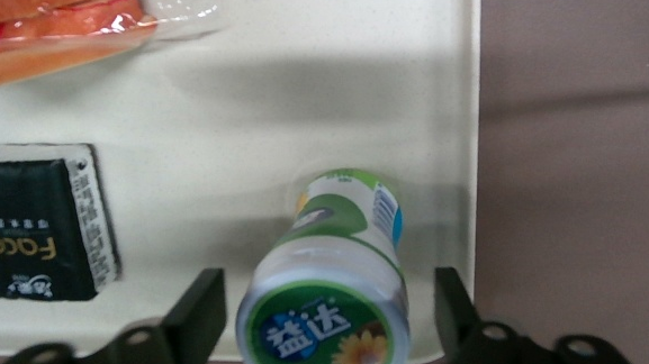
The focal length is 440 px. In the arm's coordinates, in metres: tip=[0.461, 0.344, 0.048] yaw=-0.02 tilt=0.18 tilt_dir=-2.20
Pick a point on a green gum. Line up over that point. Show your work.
Green gum: at (327, 319)
Going straight down, the gripper lands at: (333, 278)
Offset right in the image ≈ 0.003 m
Offset up in the image ≈ 0.004 m
Image right, in the arm's axes = (cos(yaw), sin(yaw)) = (cos(-0.02), sin(-0.02)) = (1.000, -0.020)
Image up, in the arm's axes = (-sin(yaw), cos(yaw)) = (0.020, 1.000)
Move = offset right * image right + offset up * image up = 0.003 * (1.000, -0.020) + 0.004 * (0.020, 1.000) = (0.003, 0.004) m
Target = tip + move = (0.461, 0.344) + (0.003, 0.004) = (0.464, 0.348) m
Length of the move = sqrt(0.003^2 + 0.004^2) = 0.005 m
Lined up to begin with (within 0.02 m)? 0.005 < 0.02, so yes
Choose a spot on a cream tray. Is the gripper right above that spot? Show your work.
Cream tray: at (357, 27)
Going straight down, the gripper lands at: (333, 278)
Offset right in the image ≈ 0.003 m
Offset up in the image ≈ 0.085 m
Image right, in the arm's axes = (cos(yaw), sin(yaw)) = (cos(-0.02), sin(-0.02)) = (1.000, -0.020)
Image up, in the arm's axes = (-sin(yaw), cos(yaw)) = (0.020, 1.000)
Move = offset right * image right + offset up * image up = 0.003 * (1.000, -0.020) + 0.085 * (0.020, 1.000) = (0.005, 0.085) m
Target = tip + move = (0.461, 0.344) + (0.005, 0.085) = (0.466, 0.429) m
Length of the move = sqrt(0.005^2 + 0.085^2) = 0.085 m
Lined up (within 0.02 m)? 0.085 >= 0.02, so no
